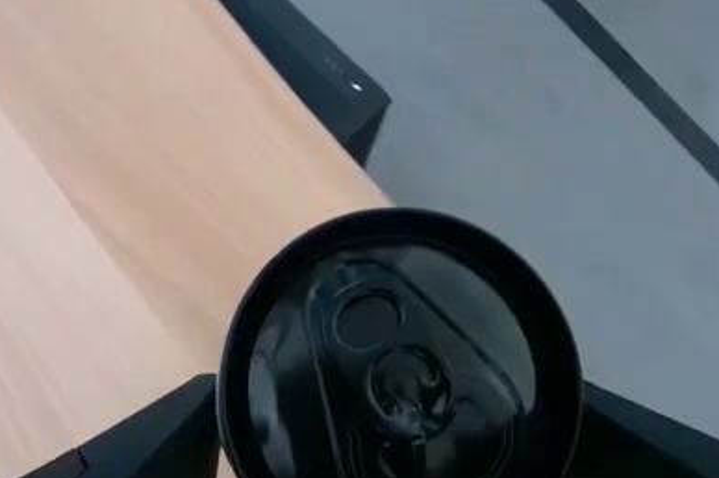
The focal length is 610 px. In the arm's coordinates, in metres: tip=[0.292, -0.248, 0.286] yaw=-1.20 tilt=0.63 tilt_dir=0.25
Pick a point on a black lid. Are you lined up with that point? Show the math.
Black lid: at (391, 391)
Spot straight below the gripper: (389, 395)
Offset right in the picture ~ -0.004 m
Offset up in the picture ~ -0.001 m
Picture right, in the arm's axes = (cos(yaw), sin(yaw)) = (cos(-1.20), sin(-1.20)) = (0.362, -0.932)
Picture up, in the arm's axes = (-sin(yaw), cos(yaw)) = (0.932, 0.362)
Move = offset right * picture right + offset up * picture up = -0.004 * (0.362, -0.932) + (-0.001) * (0.932, 0.362) = (-0.002, 0.003) m
Target = tip + move = (0.292, -0.248) + (-0.002, 0.003) = (0.290, -0.245) m
Distance to move = sqrt((-0.002)**2 + 0.003**2) = 0.004 m
Lined up (within 0.02 m)? 0.004 < 0.02, so yes
